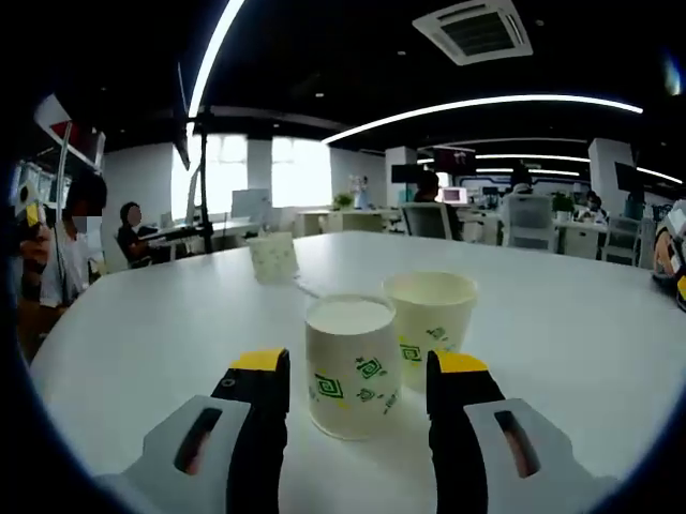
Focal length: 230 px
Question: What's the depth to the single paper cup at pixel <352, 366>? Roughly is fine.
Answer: 10 cm, roughly.

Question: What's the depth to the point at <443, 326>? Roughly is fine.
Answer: 13 cm, roughly.

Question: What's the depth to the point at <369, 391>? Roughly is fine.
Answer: 11 cm, roughly.

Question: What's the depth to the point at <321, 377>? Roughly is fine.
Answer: 11 cm, roughly.

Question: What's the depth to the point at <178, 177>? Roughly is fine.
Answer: 337 cm, roughly.

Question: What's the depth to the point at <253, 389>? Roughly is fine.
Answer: 7 cm, roughly.

